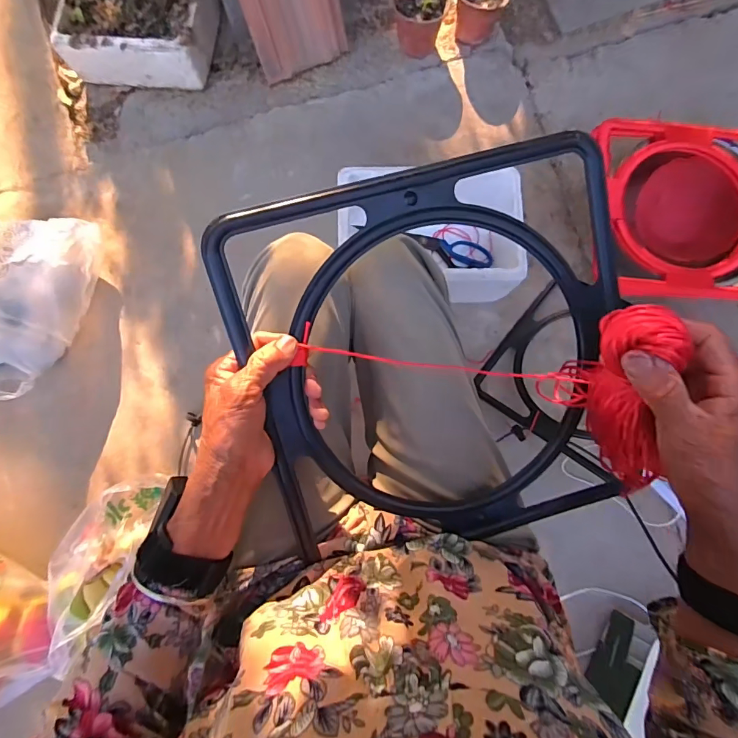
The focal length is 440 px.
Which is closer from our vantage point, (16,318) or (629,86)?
(16,318)

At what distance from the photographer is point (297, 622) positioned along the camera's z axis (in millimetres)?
309

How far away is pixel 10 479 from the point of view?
0.876 metres

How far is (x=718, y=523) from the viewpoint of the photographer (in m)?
0.276

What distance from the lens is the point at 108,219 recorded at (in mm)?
948

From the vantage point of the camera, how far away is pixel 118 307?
0.901m

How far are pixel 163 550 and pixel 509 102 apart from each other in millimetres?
1123

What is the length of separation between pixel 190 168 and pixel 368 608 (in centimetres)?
96.7

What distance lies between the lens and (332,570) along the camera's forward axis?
1.236 feet

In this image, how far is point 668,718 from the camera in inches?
12.63

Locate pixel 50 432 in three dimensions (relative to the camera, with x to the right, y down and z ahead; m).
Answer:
(-0.643, 0.127, 0.885)

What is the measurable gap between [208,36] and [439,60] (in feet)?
1.749

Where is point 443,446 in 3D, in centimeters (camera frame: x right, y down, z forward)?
(7.3, 7.5, 42.4)

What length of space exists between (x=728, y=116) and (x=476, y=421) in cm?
113.0

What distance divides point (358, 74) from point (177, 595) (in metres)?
1.129

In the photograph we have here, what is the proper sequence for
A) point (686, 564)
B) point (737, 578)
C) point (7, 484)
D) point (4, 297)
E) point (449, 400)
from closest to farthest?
1. point (737, 578)
2. point (686, 564)
3. point (449, 400)
4. point (4, 297)
5. point (7, 484)

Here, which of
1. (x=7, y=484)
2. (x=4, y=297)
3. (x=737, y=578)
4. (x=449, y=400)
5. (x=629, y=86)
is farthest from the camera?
(x=629, y=86)

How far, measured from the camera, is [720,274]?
80.4 centimetres

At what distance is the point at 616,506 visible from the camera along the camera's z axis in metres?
0.801

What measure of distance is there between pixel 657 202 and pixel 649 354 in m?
0.891

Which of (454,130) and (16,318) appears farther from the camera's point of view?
(454,130)

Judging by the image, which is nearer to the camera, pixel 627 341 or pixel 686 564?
pixel 627 341

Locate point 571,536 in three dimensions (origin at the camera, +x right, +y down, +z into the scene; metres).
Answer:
(0.387, 0.320, 0.836)
